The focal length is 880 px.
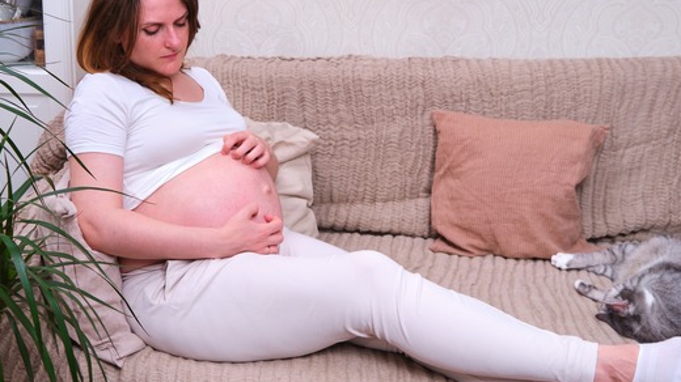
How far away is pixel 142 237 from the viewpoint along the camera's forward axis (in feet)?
5.25

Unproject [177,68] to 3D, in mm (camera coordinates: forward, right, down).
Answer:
(1787, -330, -248)

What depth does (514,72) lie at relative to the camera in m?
2.25

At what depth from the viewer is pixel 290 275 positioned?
1584 mm

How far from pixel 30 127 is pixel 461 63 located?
3.70 ft

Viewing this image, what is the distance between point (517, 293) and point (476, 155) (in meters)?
0.38

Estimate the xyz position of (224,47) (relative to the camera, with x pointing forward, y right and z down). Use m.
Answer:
(2.55, -0.33, -0.41)

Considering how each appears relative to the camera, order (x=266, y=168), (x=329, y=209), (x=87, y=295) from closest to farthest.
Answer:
(x=87, y=295), (x=266, y=168), (x=329, y=209)

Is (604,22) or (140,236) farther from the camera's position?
(604,22)

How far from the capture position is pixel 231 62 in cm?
233

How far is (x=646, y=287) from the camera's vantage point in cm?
181

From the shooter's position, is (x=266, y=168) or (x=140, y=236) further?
(x=266, y=168)

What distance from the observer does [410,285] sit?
5.15ft

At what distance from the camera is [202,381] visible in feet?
5.19

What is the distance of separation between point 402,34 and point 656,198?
2.74 feet

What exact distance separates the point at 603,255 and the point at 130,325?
3.64ft

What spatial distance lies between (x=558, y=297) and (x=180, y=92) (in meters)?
0.93

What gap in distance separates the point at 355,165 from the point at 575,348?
888 millimetres

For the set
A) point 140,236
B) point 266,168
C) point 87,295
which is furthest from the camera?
point 266,168

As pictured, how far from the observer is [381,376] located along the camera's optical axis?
63.2 inches

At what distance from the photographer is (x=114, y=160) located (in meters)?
1.64

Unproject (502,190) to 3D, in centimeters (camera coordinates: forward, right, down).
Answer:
(209, 39, 0)

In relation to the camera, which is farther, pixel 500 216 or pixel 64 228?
pixel 500 216
